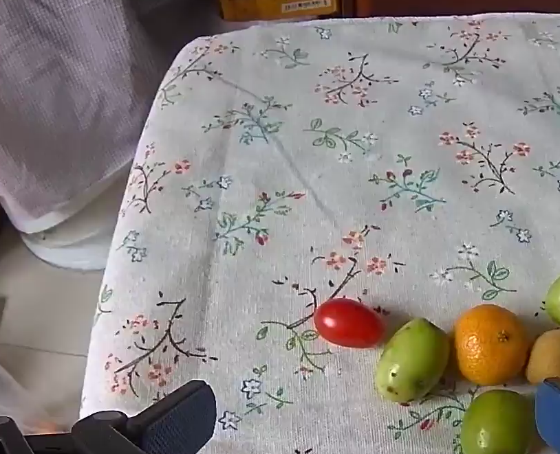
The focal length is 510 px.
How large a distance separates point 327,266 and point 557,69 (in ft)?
0.749

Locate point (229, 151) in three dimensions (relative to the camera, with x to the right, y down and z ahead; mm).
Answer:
(-31, -46, 311)

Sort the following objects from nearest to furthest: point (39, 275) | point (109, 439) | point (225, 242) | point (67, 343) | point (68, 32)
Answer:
point (109, 439), point (225, 242), point (68, 32), point (67, 343), point (39, 275)

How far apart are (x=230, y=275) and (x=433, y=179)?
0.401 ft

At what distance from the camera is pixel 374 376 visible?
213mm

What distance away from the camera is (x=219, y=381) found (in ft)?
0.731

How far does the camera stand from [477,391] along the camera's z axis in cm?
20.0

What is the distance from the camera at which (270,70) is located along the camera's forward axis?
35.7 cm

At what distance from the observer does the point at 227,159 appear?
0.308m

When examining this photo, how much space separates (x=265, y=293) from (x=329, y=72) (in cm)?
17.8

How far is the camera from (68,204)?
23.22 inches

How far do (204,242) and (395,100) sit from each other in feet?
0.504

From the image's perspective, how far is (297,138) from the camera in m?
0.313

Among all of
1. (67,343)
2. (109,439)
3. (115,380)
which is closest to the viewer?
(109,439)

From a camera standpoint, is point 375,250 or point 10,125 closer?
point 375,250

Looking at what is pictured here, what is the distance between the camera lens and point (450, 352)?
21.1cm

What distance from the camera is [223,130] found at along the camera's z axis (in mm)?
324

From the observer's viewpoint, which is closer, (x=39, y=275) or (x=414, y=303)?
(x=414, y=303)

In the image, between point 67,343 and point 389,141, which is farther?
point 67,343

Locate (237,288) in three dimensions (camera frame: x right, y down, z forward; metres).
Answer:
(-0.022, 0.030, 0.252)

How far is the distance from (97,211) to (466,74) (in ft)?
1.553

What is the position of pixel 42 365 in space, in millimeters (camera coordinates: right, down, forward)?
(-325, 175, 620)
